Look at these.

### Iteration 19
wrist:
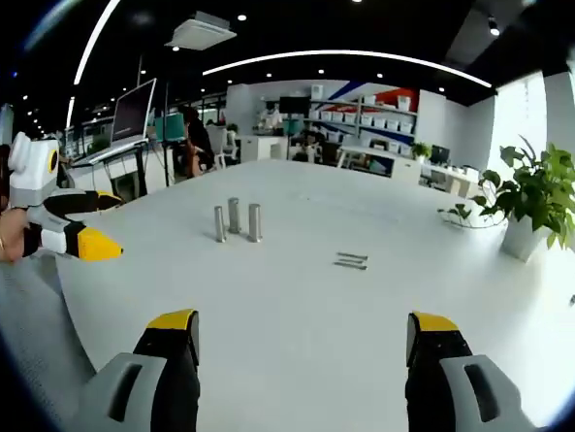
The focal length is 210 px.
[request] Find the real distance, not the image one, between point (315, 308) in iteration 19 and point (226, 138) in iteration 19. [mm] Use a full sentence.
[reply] Measured point to point, point (315, 308) in iteration 19 and point (226, 138) in iteration 19 are 3984 mm apart.
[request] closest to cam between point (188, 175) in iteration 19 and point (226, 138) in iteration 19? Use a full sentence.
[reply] Depth-wise, of point (188, 175) in iteration 19 and point (226, 138) in iteration 19, the nearer is point (188, 175) in iteration 19.

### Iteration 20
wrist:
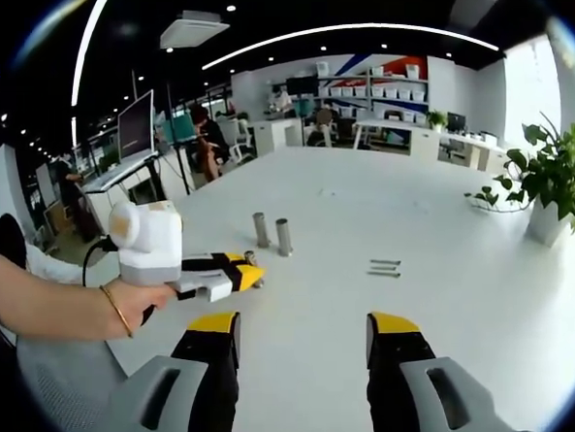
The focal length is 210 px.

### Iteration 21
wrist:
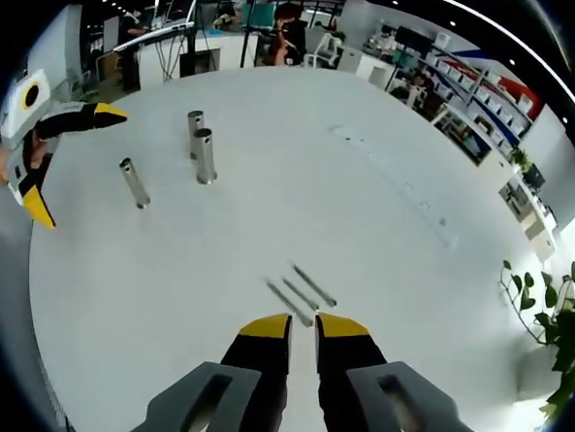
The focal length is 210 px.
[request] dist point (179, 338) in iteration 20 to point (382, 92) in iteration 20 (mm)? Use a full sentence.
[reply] Measured in 3D, the distance from point (179, 338) in iteration 20 to point (382, 92) in iteration 20 is 5320 mm.

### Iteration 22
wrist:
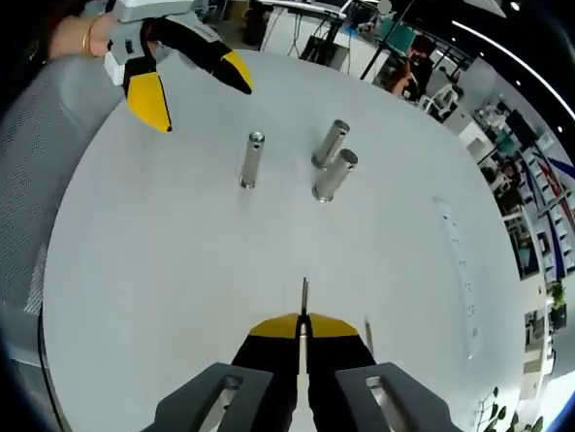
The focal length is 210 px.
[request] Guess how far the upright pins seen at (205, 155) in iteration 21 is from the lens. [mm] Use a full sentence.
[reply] The camera is separated from the upright pins seen at (205, 155) in iteration 21 by 194 mm.

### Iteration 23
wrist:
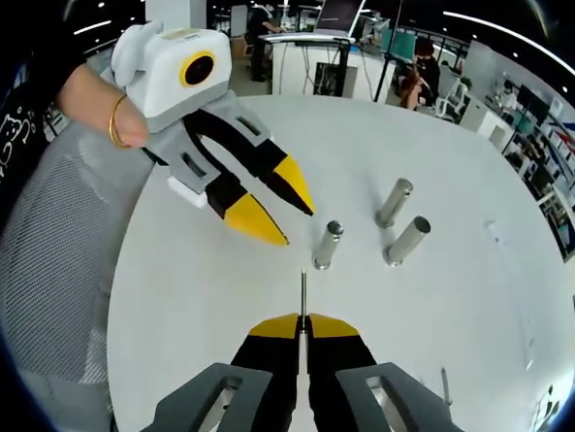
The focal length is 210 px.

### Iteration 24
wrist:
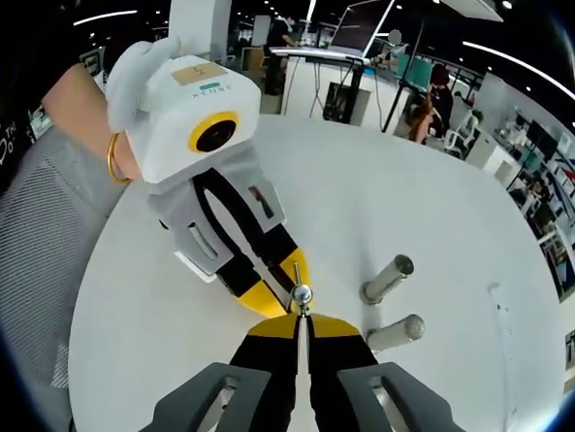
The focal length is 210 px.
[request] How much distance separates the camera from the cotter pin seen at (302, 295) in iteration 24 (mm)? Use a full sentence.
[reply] The cotter pin seen at (302, 295) in iteration 24 has a depth from the camera of 123 mm.
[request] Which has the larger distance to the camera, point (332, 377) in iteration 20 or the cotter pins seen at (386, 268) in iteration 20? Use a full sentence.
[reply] Of point (332, 377) in iteration 20 and the cotter pins seen at (386, 268) in iteration 20, the one with the larger depth is the cotter pins seen at (386, 268) in iteration 20.
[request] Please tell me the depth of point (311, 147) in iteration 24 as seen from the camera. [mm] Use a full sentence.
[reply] Point (311, 147) in iteration 24 lies at roughly 355 mm from the camera.
